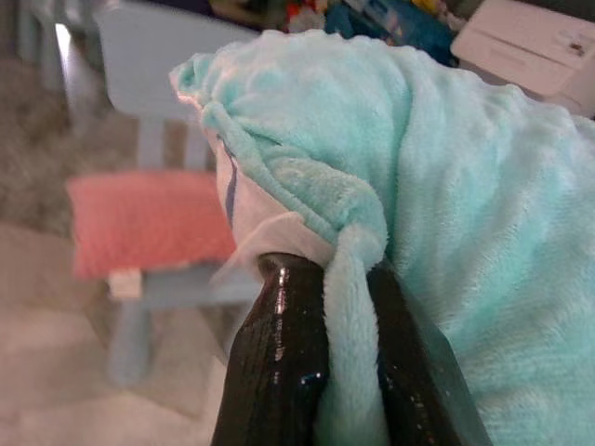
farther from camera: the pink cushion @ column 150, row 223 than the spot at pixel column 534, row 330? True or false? True
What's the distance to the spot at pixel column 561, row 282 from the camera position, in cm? Around 8.9 cm.
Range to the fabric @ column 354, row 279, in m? 0.065 m, roughly.
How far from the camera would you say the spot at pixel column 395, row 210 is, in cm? It's 10.6 cm away.
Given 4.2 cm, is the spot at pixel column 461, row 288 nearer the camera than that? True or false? False
